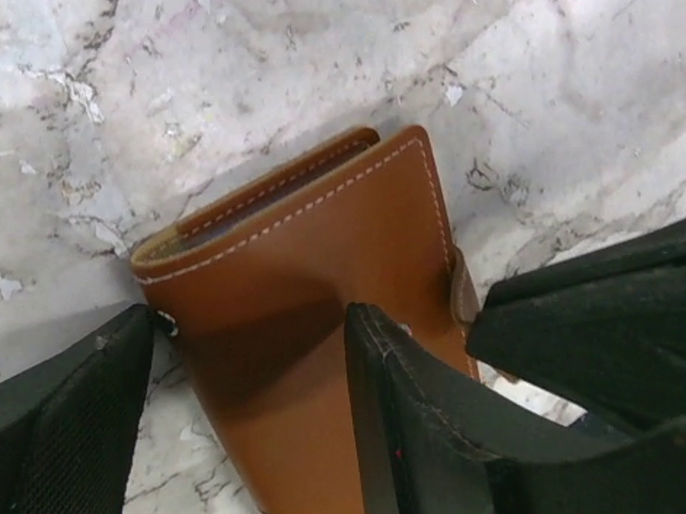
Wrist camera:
Question: Left/right offset of the brown leather card holder located at x=325, y=238 with respect to the end effector, in mm? Positive means right.
Answer: 18

Question: How far does the hand have to reach forward to get level with the brown leather card holder located at x=325, y=238, in mm?
Answer: 14

